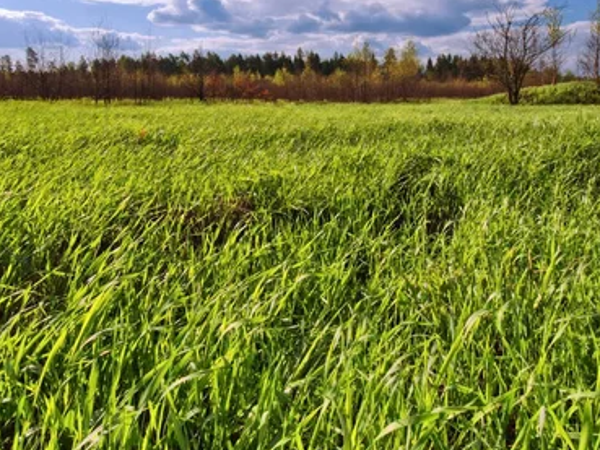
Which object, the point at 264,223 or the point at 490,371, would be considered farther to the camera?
the point at 264,223

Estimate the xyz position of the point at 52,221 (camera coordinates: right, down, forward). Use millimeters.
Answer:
(-1315, -17, 2798)

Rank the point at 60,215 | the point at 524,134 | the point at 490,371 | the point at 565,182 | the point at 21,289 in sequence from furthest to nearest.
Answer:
the point at 524,134, the point at 565,182, the point at 60,215, the point at 21,289, the point at 490,371

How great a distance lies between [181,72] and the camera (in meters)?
52.6

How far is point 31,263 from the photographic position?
2510mm

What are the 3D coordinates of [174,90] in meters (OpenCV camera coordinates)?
(-10.39, -11.17, 43.89)

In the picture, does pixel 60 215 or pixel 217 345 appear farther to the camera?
pixel 60 215

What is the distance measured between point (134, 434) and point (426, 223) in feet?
8.18

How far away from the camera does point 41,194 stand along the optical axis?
122 inches

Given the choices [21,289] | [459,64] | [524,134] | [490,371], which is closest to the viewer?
[490,371]

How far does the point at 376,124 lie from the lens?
10440 mm

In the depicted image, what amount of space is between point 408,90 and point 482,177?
49.1 m

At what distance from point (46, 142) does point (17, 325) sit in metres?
4.89

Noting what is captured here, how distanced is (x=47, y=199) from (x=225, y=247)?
1330 millimetres

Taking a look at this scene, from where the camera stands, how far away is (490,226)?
10.3 ft

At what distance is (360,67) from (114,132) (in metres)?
58.9

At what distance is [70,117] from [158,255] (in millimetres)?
9866

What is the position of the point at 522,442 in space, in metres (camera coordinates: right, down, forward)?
(0.48, 0.47, 1.15)

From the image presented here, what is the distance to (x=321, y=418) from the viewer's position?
124cm

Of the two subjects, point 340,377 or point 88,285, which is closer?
point 340,377

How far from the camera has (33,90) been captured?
126ft

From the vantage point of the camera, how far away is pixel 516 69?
35.8m

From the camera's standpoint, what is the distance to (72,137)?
6760mm
